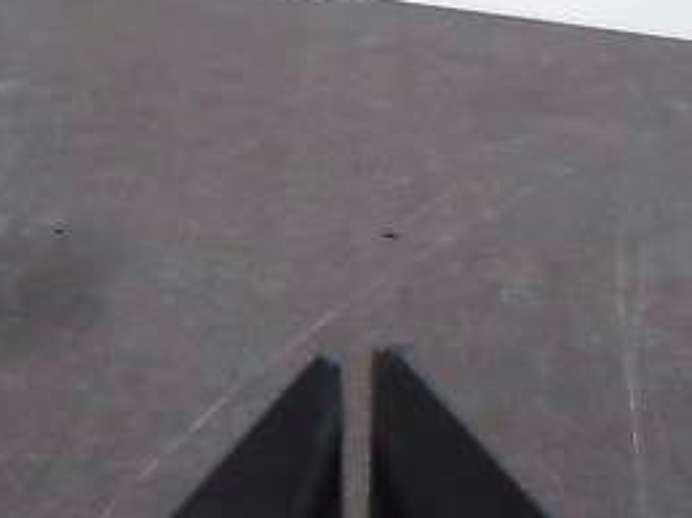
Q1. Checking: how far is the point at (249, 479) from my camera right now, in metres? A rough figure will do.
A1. 0.10 m

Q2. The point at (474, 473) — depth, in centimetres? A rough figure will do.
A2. 10 cm

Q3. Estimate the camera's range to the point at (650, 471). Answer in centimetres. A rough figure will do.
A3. 38 cm

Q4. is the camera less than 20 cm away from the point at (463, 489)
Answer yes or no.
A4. Yes

